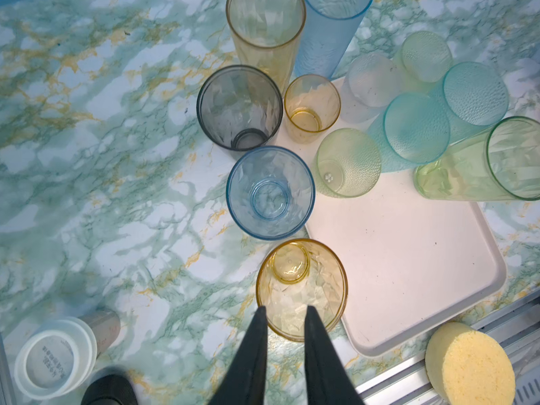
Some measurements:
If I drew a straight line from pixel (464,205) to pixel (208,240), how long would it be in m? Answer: 0.406
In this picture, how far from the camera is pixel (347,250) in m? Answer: 0.343
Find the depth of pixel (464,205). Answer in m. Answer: 0.346
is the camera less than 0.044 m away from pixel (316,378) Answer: no
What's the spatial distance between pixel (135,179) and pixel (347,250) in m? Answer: 0.336
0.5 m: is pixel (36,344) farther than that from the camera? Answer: no
